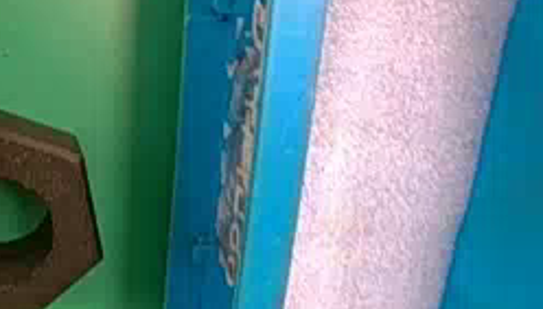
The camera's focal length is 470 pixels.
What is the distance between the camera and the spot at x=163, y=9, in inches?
9.5
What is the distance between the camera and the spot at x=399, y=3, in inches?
11.2
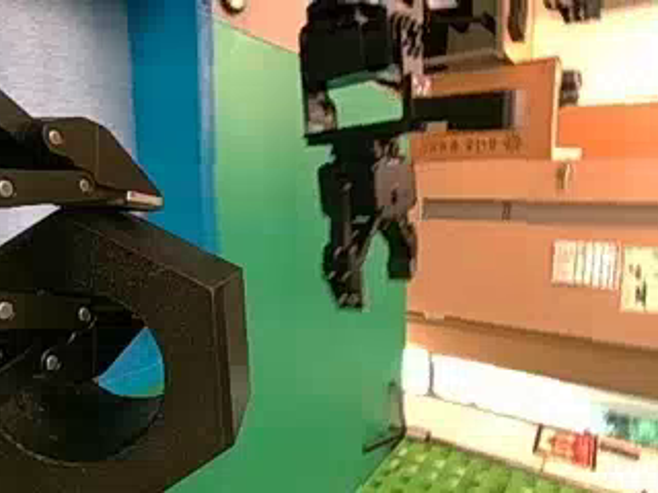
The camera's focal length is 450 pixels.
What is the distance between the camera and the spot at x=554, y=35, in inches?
103.8
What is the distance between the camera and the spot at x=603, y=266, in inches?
81.4
